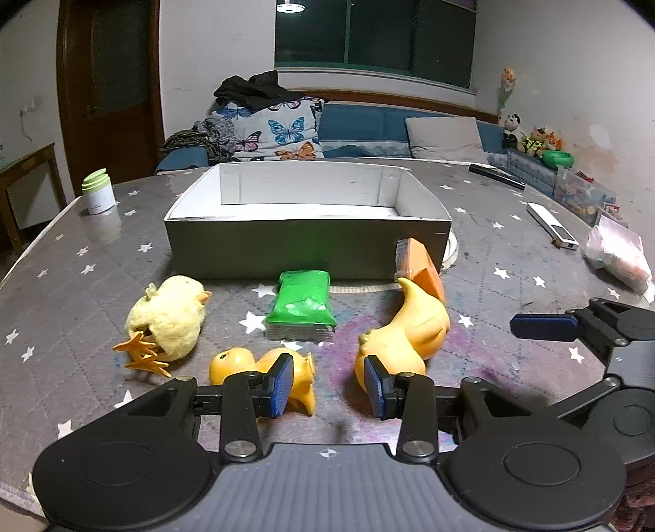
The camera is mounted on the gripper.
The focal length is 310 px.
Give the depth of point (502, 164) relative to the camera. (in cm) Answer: 207.1 cm or so.
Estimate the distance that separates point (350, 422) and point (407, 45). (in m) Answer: Somewhere around 3.208 m.
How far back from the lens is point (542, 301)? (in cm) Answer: Its depth is about 29.3 cm.
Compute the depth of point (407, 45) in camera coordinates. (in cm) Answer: 216.4 cm.
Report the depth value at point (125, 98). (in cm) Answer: I'd say 152.9 cm.
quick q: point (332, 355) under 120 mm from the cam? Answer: no
